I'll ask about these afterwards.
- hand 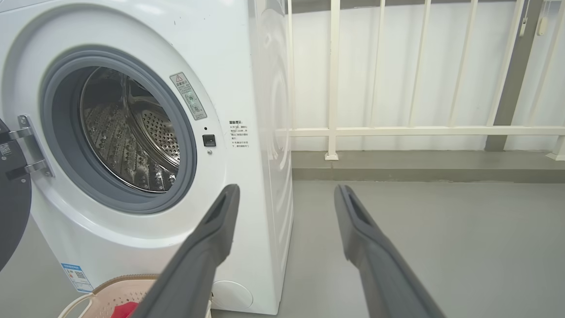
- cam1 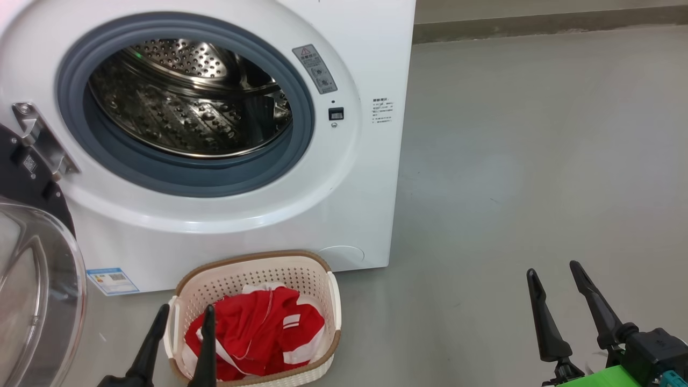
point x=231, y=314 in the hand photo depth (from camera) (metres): 0.61
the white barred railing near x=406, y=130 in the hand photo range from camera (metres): 1.32
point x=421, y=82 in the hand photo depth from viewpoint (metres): 1.28
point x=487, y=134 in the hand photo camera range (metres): 1.30
